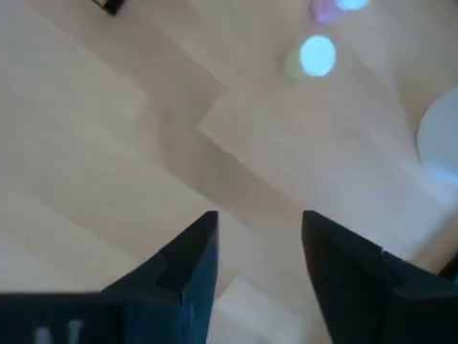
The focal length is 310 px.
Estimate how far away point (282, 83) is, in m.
0.28
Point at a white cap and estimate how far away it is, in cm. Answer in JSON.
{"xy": [317, 52], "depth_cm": 21.3}
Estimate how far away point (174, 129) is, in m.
0.28
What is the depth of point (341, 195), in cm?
31.1
